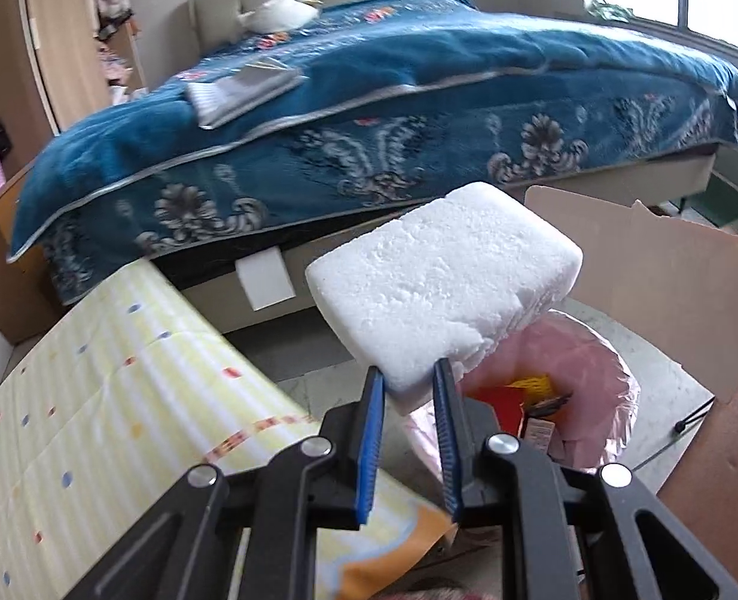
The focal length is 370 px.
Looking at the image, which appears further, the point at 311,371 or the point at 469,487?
the point at 311,371

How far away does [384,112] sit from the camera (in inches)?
18.34

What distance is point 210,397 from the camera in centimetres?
25.8

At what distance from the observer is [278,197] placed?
20.51 inches

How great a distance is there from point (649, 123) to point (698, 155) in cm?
37.6

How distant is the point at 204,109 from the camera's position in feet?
1.34

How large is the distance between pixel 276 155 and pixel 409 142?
194mm

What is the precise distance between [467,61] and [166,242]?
53.1cm

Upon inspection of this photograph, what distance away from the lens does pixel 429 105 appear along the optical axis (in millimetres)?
471

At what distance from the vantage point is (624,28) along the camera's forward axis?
123.4 cm

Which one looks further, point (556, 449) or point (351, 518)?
point (556, 449)

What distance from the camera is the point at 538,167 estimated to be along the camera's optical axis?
58.0 cm

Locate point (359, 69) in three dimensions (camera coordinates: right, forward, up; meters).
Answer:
(-0.020, 0.429, 0.310)

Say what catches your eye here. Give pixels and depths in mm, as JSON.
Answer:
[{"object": "folded yellow striped mat", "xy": [109, 381], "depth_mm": 279}, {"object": "white foam block", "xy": [444, 285], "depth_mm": 120}, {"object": "pink bag", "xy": [581, 363], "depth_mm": 419}]

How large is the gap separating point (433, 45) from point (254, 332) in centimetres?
73.5

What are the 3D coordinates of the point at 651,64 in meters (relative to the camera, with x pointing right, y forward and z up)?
(0.546, 0.453, 0.469)

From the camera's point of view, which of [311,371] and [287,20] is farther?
[287,20]

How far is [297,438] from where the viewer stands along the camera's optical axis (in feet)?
0.79
